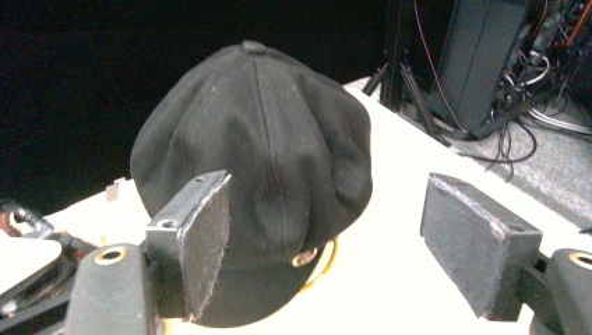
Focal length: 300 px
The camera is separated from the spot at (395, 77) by 149.7 cm.
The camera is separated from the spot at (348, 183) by 23.4 cm.
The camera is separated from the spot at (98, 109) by 99.8 cm.
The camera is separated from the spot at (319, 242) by 22.9 cm.
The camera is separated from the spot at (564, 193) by 120.9 cm.
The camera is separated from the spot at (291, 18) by 118.2 cm.
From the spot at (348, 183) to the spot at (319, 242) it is 5.0 cm.
